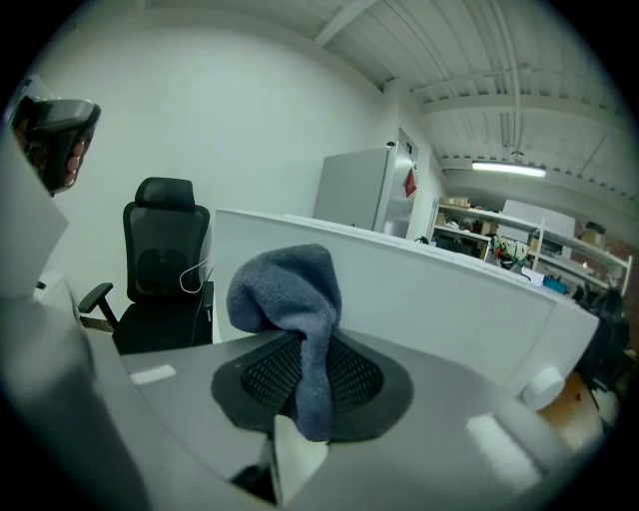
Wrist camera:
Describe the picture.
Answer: A fisheye view shows a bluish-grey cloth above a grey table, with a black office chair, a white partition and cluttered shelves behind it.
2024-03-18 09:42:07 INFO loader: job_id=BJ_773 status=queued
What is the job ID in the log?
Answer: BJ_773
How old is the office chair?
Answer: Can't tell from the photo.
The spot at (311, 168) — depth in cm? Reply in plain English.
Answer: 108.0 cm.
Need depth of the cloth near (290, 294) from the camera. Measure in cm. Reply in plain English.
Answer: I'd say 9.4 cm.
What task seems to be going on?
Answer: Handling a cloth with a gripper.
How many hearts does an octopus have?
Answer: Three.
